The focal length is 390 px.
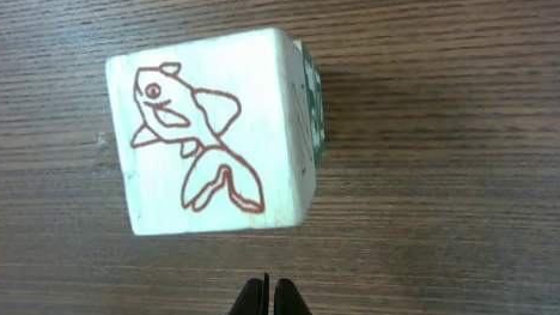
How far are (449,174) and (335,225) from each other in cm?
4.6

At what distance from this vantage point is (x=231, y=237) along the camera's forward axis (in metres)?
0.160

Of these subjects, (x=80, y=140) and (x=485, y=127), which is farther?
(x=80, y=140)

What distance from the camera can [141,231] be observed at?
0.066 meters

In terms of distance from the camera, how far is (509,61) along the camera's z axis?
0.134 metres

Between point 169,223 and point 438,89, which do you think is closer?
point 169,223

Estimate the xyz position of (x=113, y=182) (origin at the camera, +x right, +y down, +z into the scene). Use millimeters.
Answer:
(-73, 11, 167)

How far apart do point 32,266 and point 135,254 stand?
5.5cm

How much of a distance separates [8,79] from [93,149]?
51mm

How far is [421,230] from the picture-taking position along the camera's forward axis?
0.481ft

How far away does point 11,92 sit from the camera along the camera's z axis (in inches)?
6.69

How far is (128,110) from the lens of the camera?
0.210ft

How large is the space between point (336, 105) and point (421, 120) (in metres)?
0.031

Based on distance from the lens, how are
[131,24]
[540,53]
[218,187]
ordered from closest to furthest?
[218,187]
[540,53]
[131,24]

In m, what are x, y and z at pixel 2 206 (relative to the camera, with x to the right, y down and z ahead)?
(-0.131, 0.023, 0.178)

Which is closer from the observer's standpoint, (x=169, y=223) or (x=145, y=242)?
(x=169, y=223)

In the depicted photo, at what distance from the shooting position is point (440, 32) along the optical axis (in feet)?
0.448

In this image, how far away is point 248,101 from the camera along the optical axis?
6.0cm

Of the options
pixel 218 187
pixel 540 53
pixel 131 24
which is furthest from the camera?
pixel 131 24

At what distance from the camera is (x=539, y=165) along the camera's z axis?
0.449 feet

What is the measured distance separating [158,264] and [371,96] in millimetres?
113

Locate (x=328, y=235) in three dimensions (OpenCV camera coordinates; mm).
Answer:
(19, 31, 153)

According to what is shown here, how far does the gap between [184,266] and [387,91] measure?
10.9 cm
